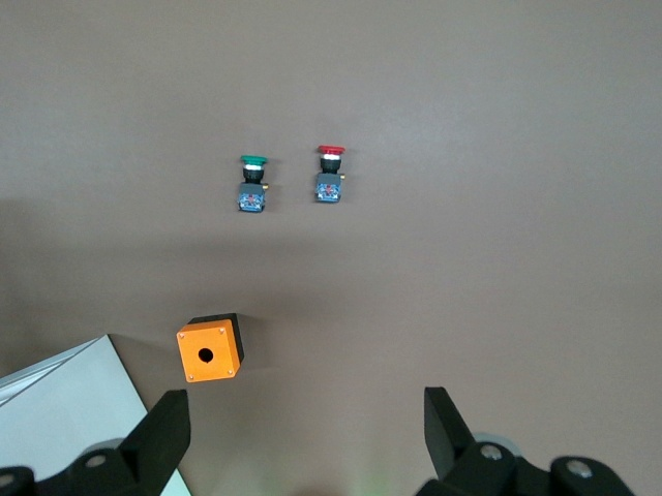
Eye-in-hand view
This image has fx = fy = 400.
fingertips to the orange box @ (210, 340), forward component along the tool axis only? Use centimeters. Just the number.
39.6
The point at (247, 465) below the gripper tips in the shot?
yes
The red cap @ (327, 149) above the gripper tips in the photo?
yes
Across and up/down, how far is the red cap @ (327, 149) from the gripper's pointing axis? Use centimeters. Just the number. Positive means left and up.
[-0.6, 15.3]
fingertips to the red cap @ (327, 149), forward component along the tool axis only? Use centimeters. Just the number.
41.5
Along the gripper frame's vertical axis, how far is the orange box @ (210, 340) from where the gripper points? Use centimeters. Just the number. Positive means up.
-11.6
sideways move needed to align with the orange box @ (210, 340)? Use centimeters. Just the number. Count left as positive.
16.0
